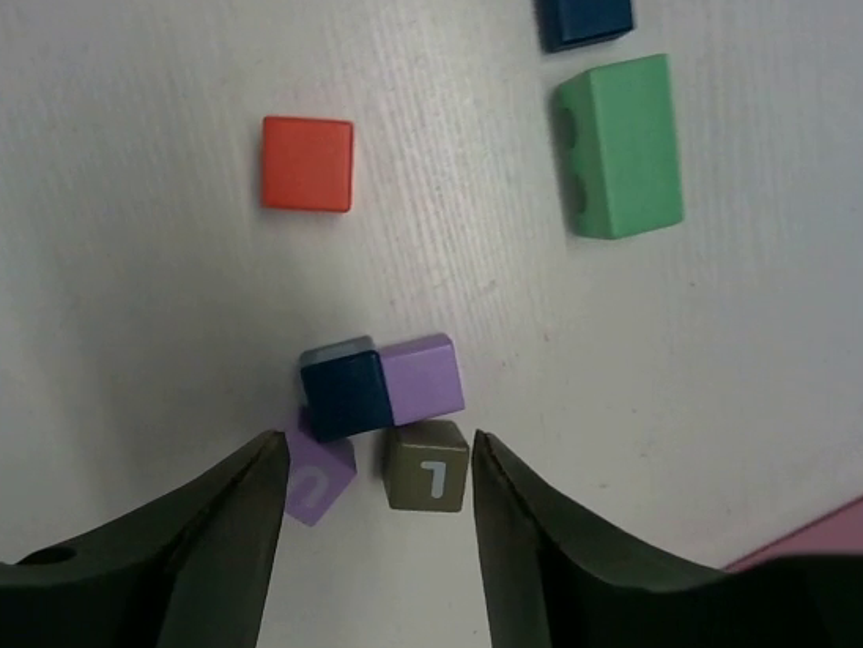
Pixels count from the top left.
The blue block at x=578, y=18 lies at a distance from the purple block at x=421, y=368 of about 138 mm.
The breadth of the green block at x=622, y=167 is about 38 mm.
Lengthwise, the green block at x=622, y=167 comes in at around 57 mm.
